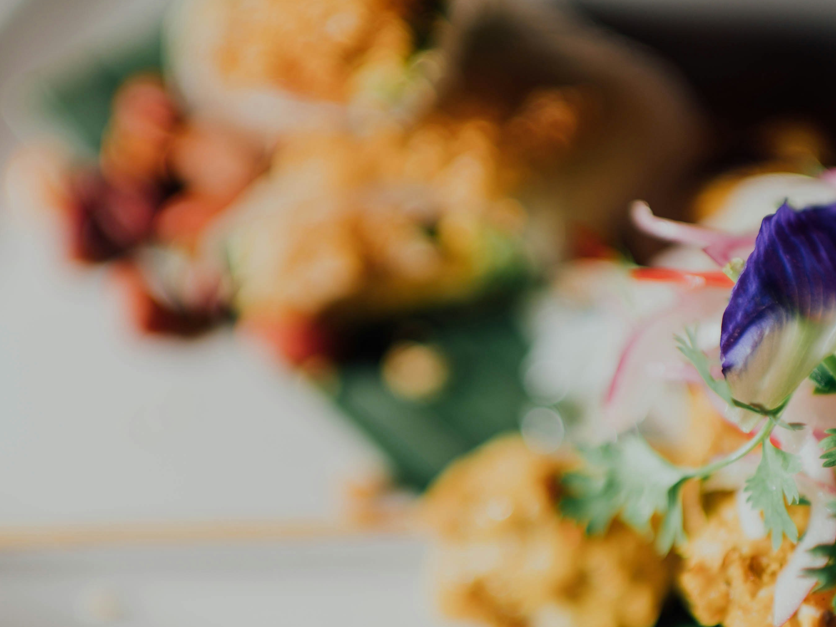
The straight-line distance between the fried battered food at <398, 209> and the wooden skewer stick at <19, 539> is 7.0cm.
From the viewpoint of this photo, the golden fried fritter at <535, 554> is 20.0cm away.
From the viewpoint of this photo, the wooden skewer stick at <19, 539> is 21.5cm away.
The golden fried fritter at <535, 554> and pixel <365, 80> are 6.8cm apart.
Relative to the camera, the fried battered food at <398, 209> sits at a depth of 22.7cm.
